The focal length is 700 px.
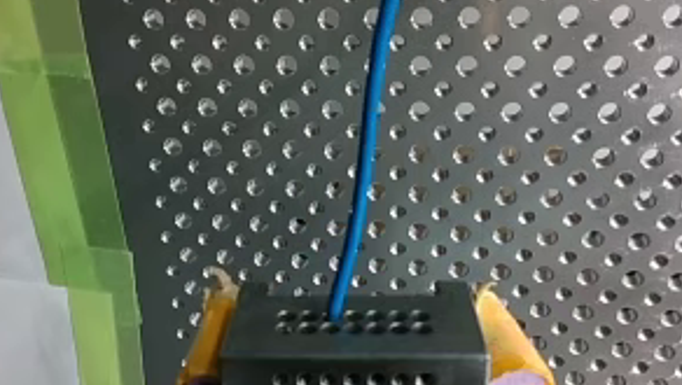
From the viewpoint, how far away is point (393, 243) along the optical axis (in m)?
0.345

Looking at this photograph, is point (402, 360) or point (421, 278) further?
point (421, 278)

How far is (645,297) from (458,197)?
10.2 cm

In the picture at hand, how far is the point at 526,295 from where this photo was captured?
0.344 m

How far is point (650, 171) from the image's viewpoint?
0.310 m

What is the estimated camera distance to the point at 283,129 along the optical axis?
0.331m

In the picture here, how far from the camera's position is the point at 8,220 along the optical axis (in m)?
0.379

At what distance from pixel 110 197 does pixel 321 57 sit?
0.134 meters

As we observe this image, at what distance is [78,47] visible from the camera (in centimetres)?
33.1

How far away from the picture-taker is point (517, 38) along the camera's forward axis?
0.297 metres

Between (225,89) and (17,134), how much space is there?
114 millimetres

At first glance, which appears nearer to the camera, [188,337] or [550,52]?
[550,52]

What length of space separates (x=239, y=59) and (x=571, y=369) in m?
0.225

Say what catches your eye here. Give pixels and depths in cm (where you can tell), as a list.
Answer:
- blue cable (370, 117)
- grey connector (353, 367): 10.0 cm

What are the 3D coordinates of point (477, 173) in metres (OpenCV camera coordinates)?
(0.063, -0.009, 0.323)

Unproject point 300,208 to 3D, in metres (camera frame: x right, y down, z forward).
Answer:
(-0.020, 0.008, 0.346)

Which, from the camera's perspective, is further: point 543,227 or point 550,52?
point 543,227

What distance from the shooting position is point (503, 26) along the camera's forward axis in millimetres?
296
